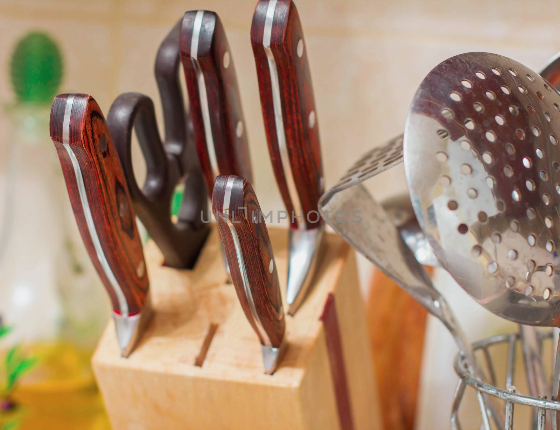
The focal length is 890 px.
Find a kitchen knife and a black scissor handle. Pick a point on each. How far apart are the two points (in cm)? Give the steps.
Kitchen knife: pixel (212, 98), depth ≈ 40.9 cm
Black scissor handle: pixel (164, 161), depth ≈ 44.5 cm
Difference in the image plane ≈ 3.8 cm
Depth difference = 44.5 - 40.9 = 3.6 cm
Distance = sqrt(difference in the image plane^2 + depth difference^2) = sqrt(3.8^2 + 3.6^2) = 5.2 cm
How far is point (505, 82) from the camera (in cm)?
36.8
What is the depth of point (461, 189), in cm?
34.2
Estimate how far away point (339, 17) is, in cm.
64.2
